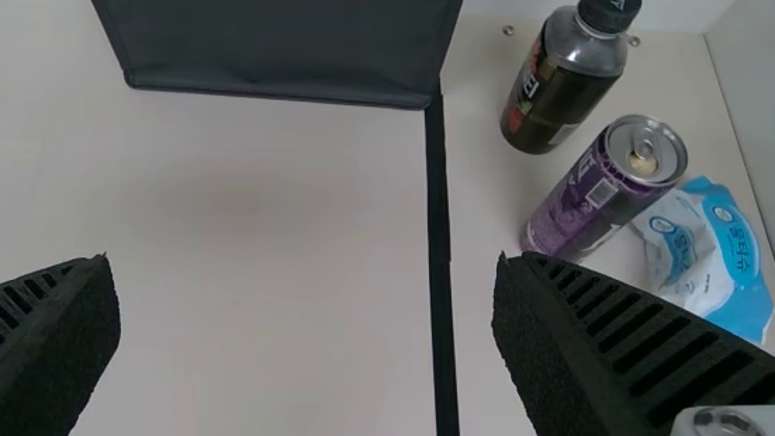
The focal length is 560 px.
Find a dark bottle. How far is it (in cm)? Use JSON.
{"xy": [567, 73], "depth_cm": 43.0}
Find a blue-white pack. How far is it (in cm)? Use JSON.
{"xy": [709, 255], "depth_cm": 42.2}
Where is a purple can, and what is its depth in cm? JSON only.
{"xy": [599, 190], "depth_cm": 36.7}
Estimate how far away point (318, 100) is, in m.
0.53
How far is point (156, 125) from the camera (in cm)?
51.1
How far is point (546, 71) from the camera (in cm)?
44.2
